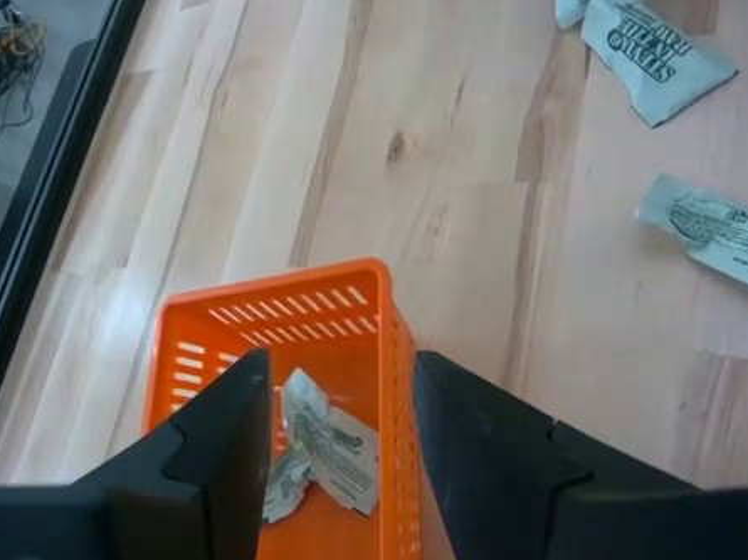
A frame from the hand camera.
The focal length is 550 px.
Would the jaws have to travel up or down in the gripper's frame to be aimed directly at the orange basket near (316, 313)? Down.
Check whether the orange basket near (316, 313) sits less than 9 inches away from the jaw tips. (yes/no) Yes.
